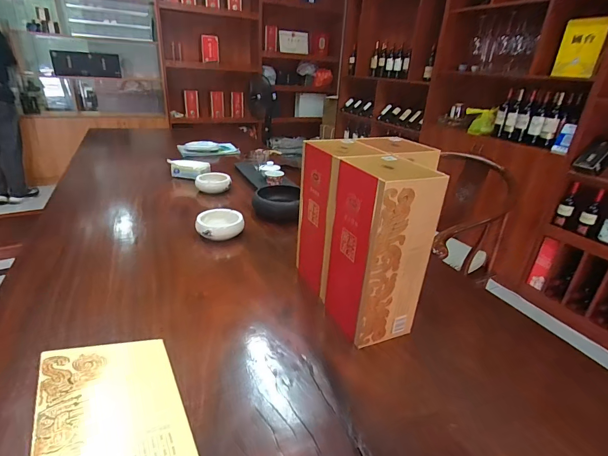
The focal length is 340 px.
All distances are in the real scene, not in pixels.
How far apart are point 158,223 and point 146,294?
339 mm

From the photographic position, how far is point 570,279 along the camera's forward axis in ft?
7.359

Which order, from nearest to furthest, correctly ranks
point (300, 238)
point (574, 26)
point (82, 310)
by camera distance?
point (82, 310) < point (300, 238) < point (574, 26)

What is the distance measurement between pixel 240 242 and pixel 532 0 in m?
2.166

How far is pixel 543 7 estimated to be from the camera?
1.819 meters

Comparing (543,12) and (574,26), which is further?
(543,12)

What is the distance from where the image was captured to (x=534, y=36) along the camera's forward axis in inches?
75.86

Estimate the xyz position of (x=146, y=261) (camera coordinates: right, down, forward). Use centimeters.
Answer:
(-38.0, 8.1, 81.6)

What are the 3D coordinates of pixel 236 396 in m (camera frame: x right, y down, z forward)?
(-0.098, 0.245, 0.492)

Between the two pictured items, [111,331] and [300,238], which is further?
[300,238]

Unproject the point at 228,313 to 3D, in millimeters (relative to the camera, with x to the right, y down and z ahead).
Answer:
(-145, 165, 652)

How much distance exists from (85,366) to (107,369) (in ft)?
0.067

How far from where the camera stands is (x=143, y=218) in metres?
1.011

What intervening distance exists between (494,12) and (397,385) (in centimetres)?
254.4

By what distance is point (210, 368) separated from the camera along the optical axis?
1.750 ft

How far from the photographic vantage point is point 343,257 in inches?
23.43

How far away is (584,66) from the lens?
1.699 m

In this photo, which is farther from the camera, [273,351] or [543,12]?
[543,12]

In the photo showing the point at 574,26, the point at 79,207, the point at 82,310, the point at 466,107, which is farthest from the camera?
the point at 466,107

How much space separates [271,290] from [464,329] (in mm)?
386

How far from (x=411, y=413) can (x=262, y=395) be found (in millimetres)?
216

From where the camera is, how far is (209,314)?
0.647 meters

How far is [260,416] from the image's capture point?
18.41 inches
